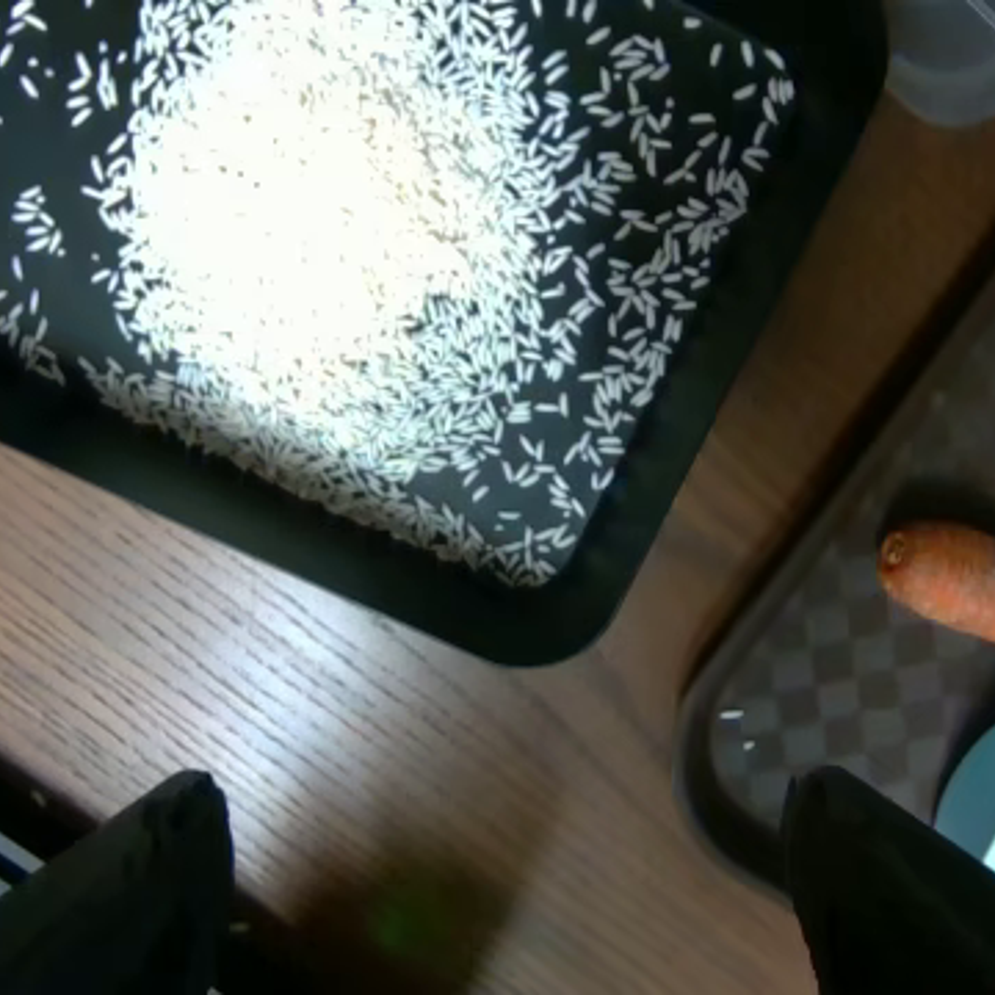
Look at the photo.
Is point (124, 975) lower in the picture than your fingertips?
Yes.
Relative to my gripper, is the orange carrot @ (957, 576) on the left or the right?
Right.
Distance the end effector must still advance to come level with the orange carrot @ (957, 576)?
13.5cm.
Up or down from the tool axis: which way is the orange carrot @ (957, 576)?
Down.
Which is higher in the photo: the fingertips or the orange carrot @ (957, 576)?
The orange carrot @ (957, 576).
